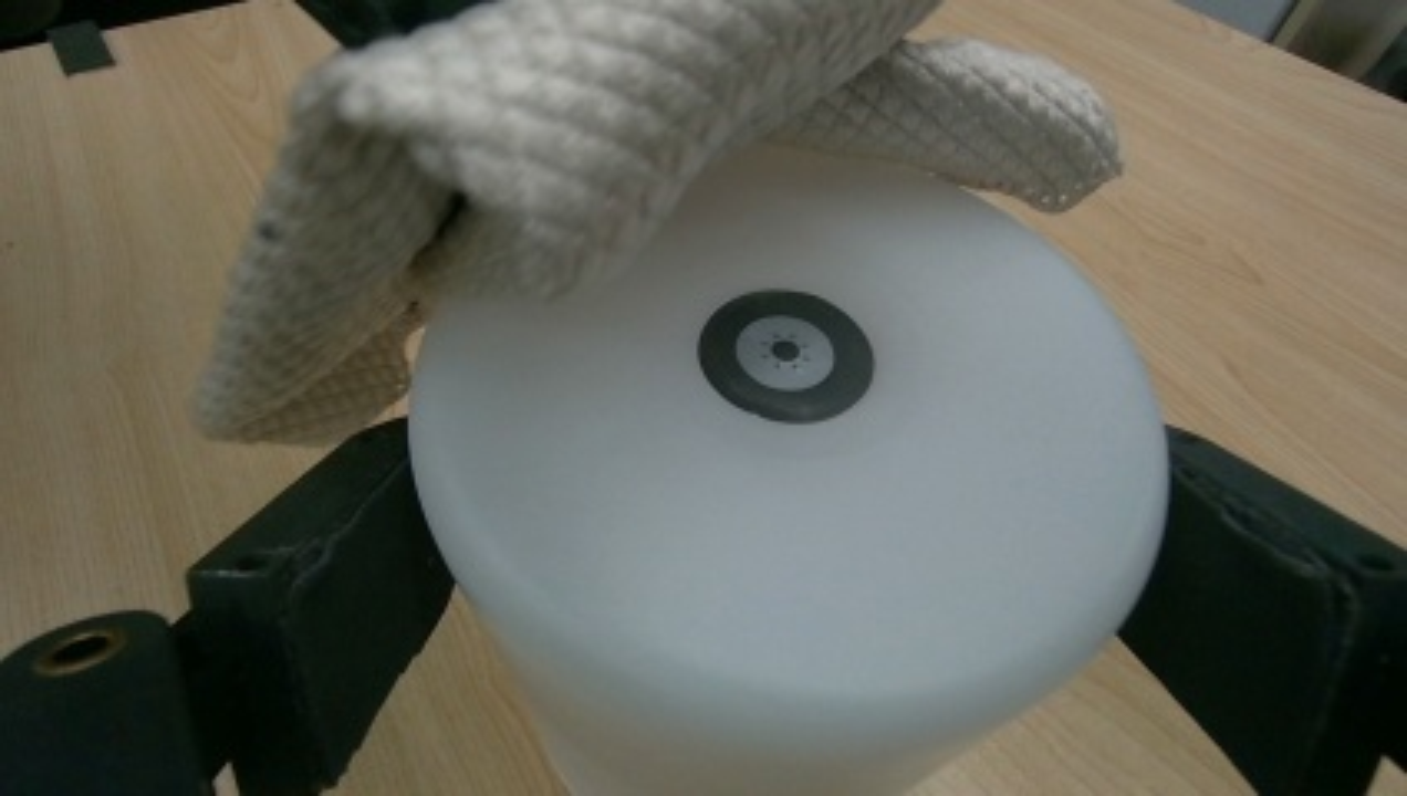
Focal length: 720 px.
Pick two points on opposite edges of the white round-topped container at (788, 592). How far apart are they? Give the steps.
Physical span ≈ 6.7 cm
Edges: (495, 632), (1117, 325)
Apparent span = √((1117 − 495)² + (632 − 325)²) = 694 px
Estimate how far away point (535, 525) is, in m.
0.060
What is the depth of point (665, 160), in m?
0.071
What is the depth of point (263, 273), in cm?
7.6
